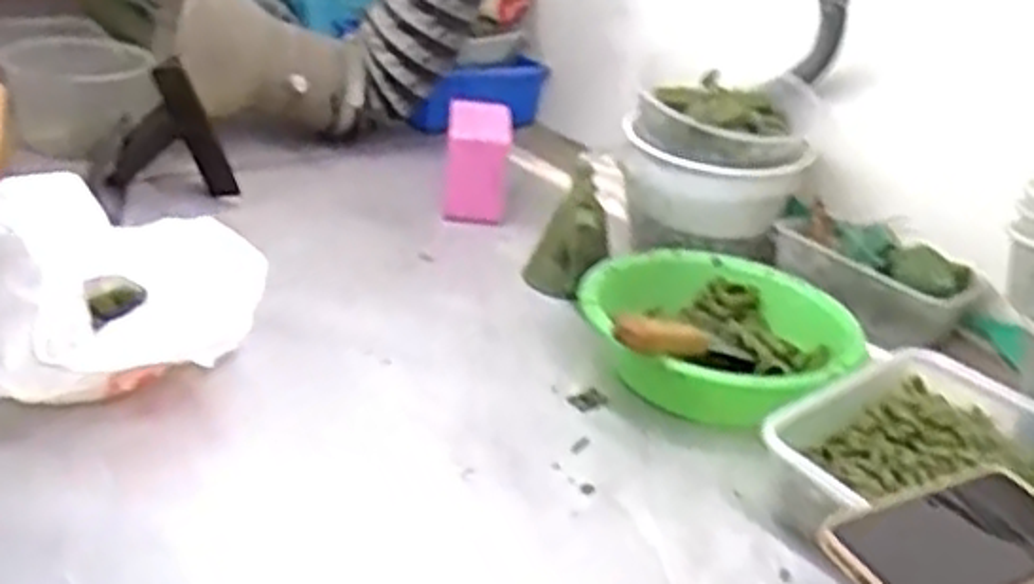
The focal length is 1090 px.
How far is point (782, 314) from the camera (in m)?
0.763
